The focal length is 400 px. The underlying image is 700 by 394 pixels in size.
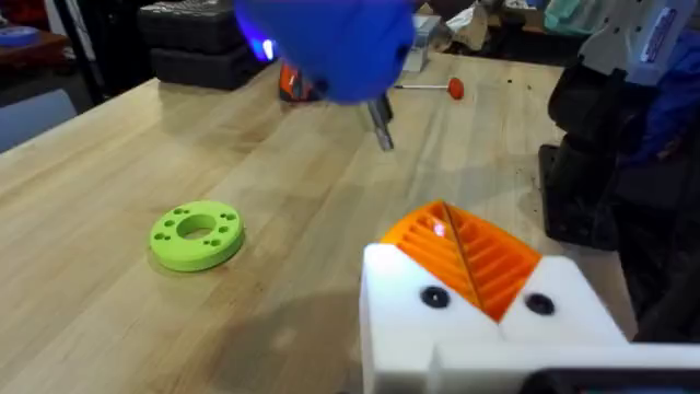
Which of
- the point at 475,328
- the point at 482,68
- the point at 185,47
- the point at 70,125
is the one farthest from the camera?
the point at 482,68

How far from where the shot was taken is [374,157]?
21.61 inches

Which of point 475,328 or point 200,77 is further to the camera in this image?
point 200,77

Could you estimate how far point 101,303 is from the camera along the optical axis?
346 mm

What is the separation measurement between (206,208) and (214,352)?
0.533ft

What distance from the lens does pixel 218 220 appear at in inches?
15.92

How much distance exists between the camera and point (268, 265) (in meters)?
0.39

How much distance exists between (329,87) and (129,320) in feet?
1.00

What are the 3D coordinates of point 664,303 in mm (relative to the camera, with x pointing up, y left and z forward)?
(-68, -209, 262)

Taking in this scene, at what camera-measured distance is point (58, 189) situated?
0.48m

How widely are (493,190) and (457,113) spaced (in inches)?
8.75

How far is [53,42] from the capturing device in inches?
50.45

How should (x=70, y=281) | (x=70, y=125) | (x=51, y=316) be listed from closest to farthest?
(x=51, y=316) < (x=70, y=281) < (x=70, y=125)

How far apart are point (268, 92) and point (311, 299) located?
1.574 feet

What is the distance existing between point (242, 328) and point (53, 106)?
1.44 metres

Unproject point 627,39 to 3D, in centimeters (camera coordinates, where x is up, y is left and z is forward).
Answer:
(14.0, -24.4, 34.6)

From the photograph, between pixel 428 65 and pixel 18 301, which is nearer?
pixel 18 301

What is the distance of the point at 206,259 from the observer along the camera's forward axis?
37.0 cm

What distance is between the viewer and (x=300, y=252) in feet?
1.31

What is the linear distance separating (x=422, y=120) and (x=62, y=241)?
0.50 metres

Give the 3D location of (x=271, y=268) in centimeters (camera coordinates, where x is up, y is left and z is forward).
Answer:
(-6.5, 7.2, 38.2)

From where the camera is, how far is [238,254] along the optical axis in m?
0.40

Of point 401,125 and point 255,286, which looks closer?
point 255,286
